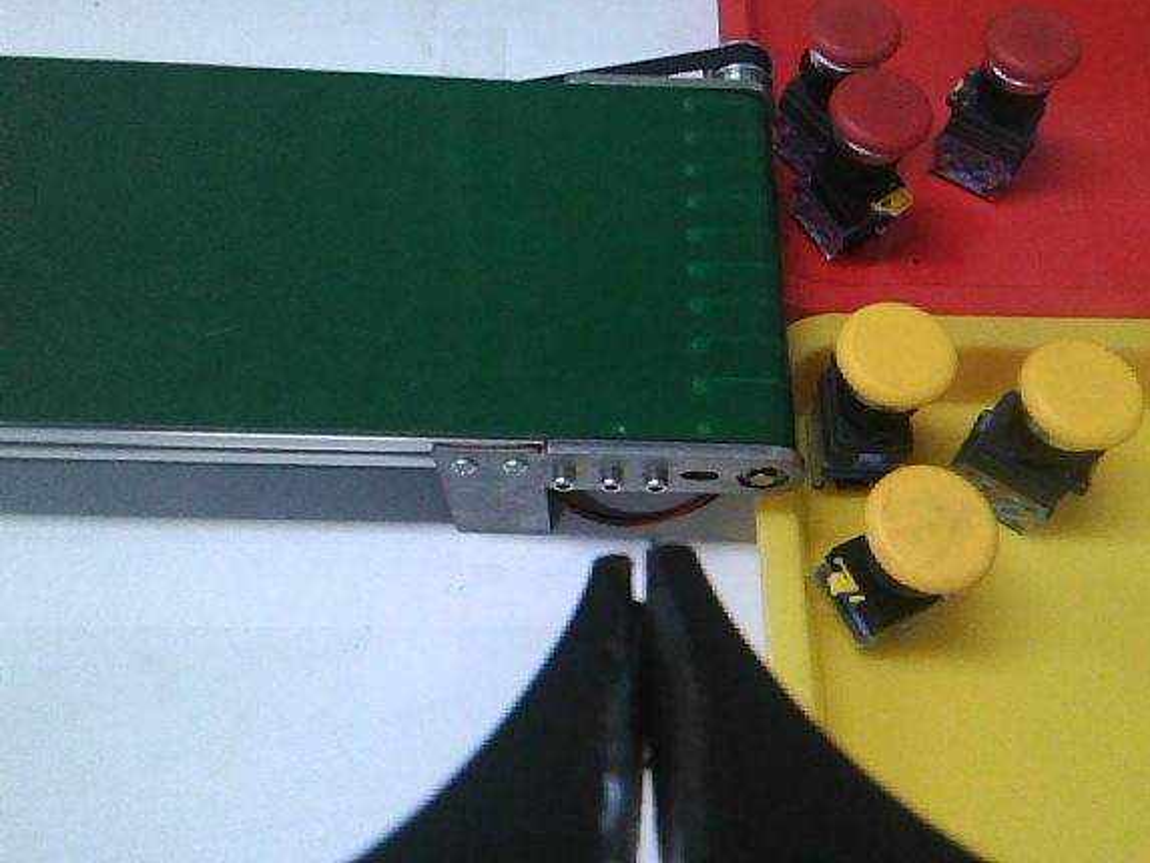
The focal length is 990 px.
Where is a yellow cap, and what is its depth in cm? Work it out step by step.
Position in the image: (1080, 392)
Opposite edges: (1020, 395), (1140, 395)
Size in pixels = 1140 - 1020 = 120 px
True size ≈ 3.6 cm
Depth = focal length × true size / size in pixels = 990 × 3.6 / 120 = 29.7 cm
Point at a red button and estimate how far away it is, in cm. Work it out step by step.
Position in the image: (853, 29)
Opposite edges: (809, 31), (900, 31)
Size in pixels = 900 - 809 = 91 px
True size ≈ 3.4 cm
Depth = focal length × true size / size in pixels = 990 × 3.4 / 91 = 37.0 cm
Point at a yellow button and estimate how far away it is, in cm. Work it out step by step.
Position in the image: (898, 360)
Opposite edges: (859, 309), (928, 400)
Size in pixels = √((928 - 859)² + (400 - 309)²) = 114 px
True size ≈ 3.7 cm
Depth = focal length × true size / size in pixels = 990 × 3.7 / 114 = 32.1 cm
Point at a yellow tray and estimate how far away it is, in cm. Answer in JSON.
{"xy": [1086, 707], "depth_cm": 33.1}
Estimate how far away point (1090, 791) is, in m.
0.32
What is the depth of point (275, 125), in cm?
35.4
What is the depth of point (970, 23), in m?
0.50
